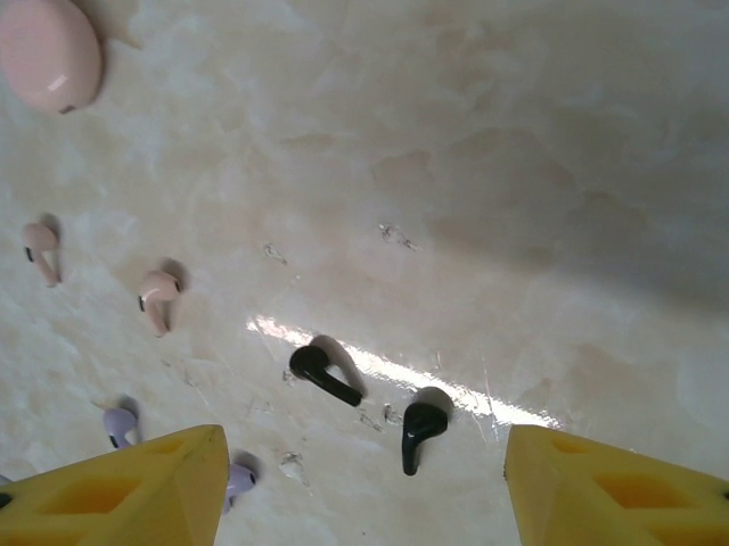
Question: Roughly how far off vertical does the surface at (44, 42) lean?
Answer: 81°

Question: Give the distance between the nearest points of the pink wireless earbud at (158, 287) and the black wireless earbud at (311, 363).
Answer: 63 mm

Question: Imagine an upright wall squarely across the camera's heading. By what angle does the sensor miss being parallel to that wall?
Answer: 67°

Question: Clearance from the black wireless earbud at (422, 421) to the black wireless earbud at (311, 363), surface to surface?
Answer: 18 mm

